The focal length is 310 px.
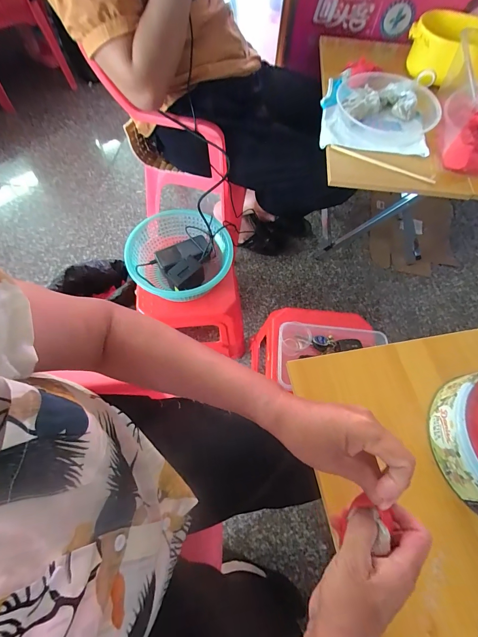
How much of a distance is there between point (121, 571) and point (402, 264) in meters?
1.230

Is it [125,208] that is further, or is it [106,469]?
[125,208]

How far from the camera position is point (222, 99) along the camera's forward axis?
71.7 cm

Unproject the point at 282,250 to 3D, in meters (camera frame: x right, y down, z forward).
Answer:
(0.167, -0.269, 1.183)

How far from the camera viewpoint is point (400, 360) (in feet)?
1.576

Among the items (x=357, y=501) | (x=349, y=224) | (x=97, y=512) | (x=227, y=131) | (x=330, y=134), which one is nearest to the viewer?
(x=97, y=512)

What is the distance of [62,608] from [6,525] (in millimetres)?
81

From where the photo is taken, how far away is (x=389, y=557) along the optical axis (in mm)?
274

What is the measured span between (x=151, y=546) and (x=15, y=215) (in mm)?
1377

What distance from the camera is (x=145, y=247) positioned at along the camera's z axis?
30.13 inches

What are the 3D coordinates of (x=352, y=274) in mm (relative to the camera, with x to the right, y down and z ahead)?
(424, -172, 1160)

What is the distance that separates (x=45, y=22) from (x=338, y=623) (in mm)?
2282

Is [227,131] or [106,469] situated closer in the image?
[106,469]

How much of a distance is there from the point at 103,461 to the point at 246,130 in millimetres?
799

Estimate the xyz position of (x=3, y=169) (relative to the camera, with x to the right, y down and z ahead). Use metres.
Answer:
(-1.061, -0.676, 1.346)

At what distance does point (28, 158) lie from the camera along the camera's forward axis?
4.500 feet

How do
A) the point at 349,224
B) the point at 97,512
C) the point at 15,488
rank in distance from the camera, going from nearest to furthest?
1. the point at 15,488
2. the point at 97,512
3. the point at 349,224

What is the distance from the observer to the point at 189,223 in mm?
777

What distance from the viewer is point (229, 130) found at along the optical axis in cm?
75.9

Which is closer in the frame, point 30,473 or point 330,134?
point 30,473

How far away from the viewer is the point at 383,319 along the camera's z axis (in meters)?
1.090

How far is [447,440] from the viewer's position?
1.267 ft

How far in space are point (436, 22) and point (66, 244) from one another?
1.272m
